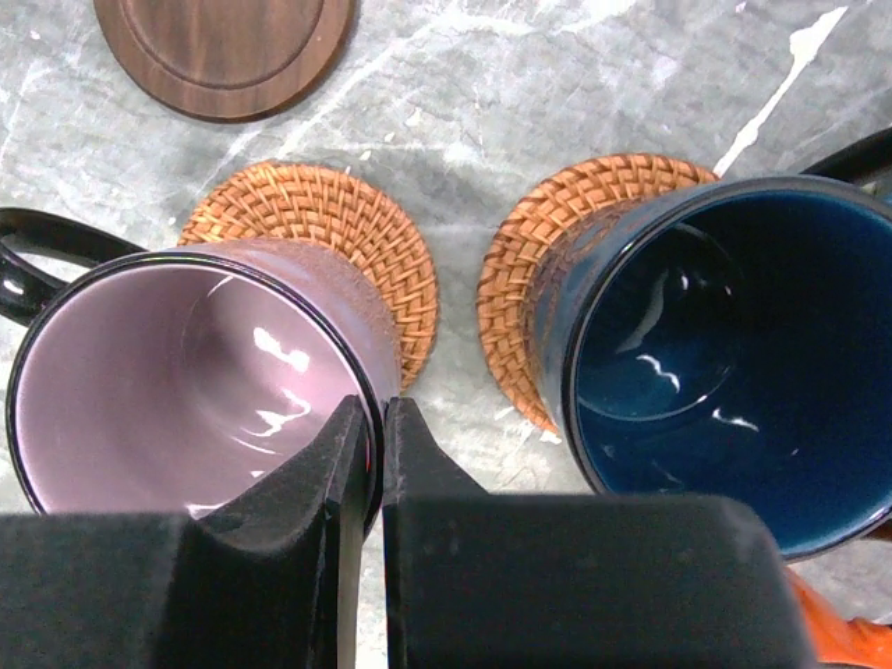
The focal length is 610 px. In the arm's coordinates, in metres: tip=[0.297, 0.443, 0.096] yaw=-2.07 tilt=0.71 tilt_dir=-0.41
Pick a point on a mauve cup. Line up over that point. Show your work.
Mauve cup: pixel (198, 351)
Going straight down, the gripper lands at: (401, 357)
Offset right in the picture ≈ -0.064 m
Offset up in the picture ≈ 0.004 m
Picture right, in the arm's axes = (cos(yaw), sin(yaw)) = (cos(-2.07), sin(-2.07)) = (-0.479, -0.878)
Picture up, in the arm's axes = (-sin(yaw), cos(yaw)) = (0.878, -0.479)
Move = offset right × picture right + offset up × picture up = -0.064 × (-0.479, -0.878) + 0.004 × (0.878, -0.479) = (0.034, 0.054) m
New position = tip + move = (0.297, 0.443) + (0.034, 0.054) = (0.331, 0.497) m
Distance to move = √(0.034² + 0.054²) = 0.064 m
Lined up before the move (within 0.02 m)? 0.064 ≥ 0.02, so no
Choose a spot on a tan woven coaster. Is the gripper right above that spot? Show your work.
Tan woven coaster: pixel (280, 201)
Going straight down, the gripper lands at: (401, 357)
Offset right in the picture ≈ -0.045 m
Offset up in the picture ≈ 0.053 m
Picture right, in the arm's axes = (cos(yaw), sin(yaw)) = (cos(-2.07), sin(-2.07)) = (-0.479, -0.878)
Picture up, in the arm's axes = (-sin(yaw), cos(yaw)) = (0.878, -0.479)
Move = offset right × picture right + offset up × picture up = -0.045 × (-0.479, -0.878) + 0.053 × (0.878, -0.479) = (0.068, 0.014) m
New position = tip + move = (0.297, 0.443) + (0.068, 0.014) = (0.365, 0.457) m
Distance to move = √(0.068² + 0.014²) = 0.069 m
Lined up (within 0.02 m)? 0.069 ≥ 0.02, so no
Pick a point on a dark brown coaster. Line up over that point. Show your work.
Dark brown coaster: pixel (226, 59)
Going straight down, the gripper lands at: (401, 357)
Offset right in the picture ≈ -0.060 m
Offset up in the picture ≈ 0.100 m
Picture right, in the arm's axes = (cos(yaw), sin(yaw)) = (cos(-2.07), sin(-2.07)) = (-0.479, -0.878)
Picture up, in the arm's axes = (-sin(yaw), cos(yaw)) = (0.878, -0.479)
Move = offset right × picture right + offset up × picture up = -0.060 × (-0.479, -0.878) + 0.100 × (0.878, -0.479) = (0.117, 0.005) m
New position = tip + move = (0.297, 0.443) + (0.117, 0.005) = (0.414, 0.448) m
Distance to move = √(0.117² + 0.005²) = 0.117 m
Lined up before the move (within 0.02 m)? 0.117 ≥ 0.02, so no
